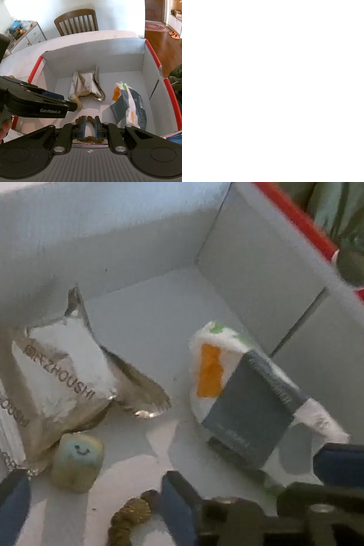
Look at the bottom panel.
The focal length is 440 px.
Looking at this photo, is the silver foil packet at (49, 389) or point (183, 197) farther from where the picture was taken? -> point (183, 197)
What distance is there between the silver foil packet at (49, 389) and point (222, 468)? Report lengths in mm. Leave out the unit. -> 119
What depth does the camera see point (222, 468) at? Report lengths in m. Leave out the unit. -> 0.273
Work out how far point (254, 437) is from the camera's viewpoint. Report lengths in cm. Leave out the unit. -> 25.4
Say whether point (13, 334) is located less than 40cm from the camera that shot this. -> yep
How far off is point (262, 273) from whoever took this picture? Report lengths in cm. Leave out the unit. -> 31.0
